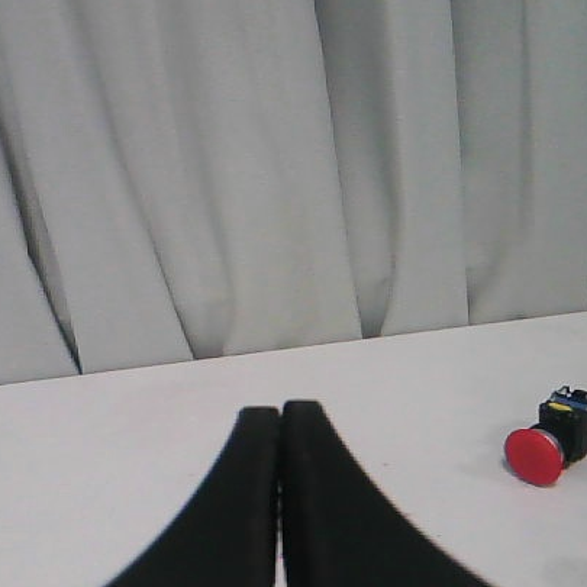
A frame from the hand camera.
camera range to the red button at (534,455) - 469 mm
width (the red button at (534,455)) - 38 mm
